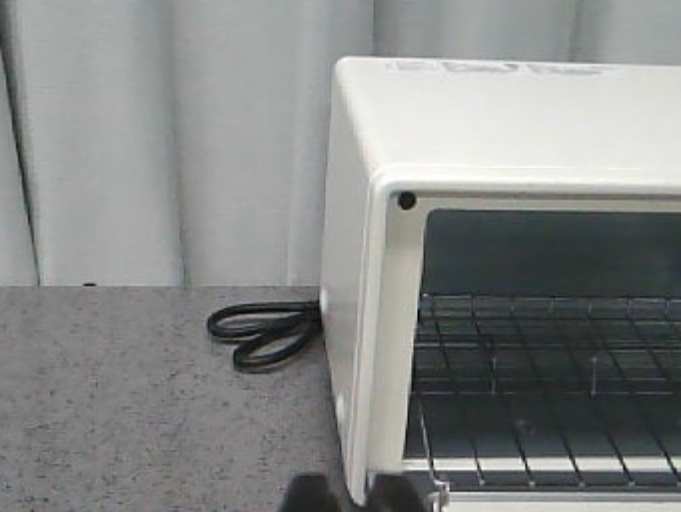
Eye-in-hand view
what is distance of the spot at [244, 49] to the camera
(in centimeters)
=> Around 68cm.
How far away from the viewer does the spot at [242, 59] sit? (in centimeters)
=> 69cm from the camera.
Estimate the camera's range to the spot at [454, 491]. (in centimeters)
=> The spot at [454, 491] sits about 48cm away.
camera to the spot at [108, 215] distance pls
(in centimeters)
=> Close to 71cm.
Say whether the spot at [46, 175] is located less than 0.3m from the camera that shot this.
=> nope
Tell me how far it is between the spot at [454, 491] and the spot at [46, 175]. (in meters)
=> approx 0.38m
